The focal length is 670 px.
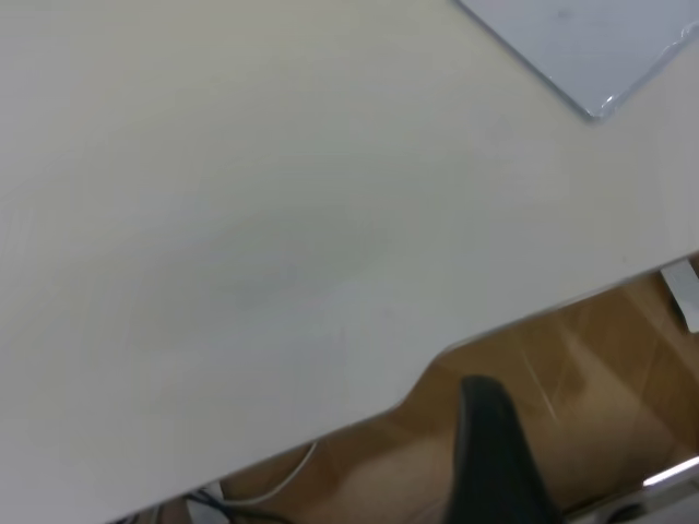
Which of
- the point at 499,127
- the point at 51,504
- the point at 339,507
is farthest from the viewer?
the point at 339,507

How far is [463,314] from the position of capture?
0.463 m

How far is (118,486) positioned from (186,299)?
126 millimetres

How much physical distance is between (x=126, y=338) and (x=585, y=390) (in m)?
1.076

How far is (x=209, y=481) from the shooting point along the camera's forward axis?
42.1cm

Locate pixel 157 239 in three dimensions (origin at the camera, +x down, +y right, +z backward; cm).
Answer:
(-2.2, -14.1, -47.7)

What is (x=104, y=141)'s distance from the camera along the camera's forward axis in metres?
0.502

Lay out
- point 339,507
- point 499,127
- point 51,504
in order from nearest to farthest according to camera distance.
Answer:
point 51,504
point 499,127
point 339,507

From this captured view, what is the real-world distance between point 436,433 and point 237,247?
85.6 cm

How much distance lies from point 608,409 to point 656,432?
97 mm

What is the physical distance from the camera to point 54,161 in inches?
19.51

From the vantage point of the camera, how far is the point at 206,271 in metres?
0.470

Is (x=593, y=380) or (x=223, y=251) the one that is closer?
(x=223, y=251)

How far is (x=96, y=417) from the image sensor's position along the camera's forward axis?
1.427 ft

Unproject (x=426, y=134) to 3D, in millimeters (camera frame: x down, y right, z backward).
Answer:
(-103, 53, -509)

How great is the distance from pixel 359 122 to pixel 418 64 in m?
0.070

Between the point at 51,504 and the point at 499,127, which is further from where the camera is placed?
the point at 499,127

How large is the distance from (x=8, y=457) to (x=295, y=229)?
0.236 m

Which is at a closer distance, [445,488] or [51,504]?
[51,504]

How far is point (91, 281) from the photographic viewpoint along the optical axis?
46.6cm

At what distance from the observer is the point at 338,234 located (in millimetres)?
481

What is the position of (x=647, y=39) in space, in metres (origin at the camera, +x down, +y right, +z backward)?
(-0.184, 0.231, -0.538)

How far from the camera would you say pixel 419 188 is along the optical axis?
0.495 metres
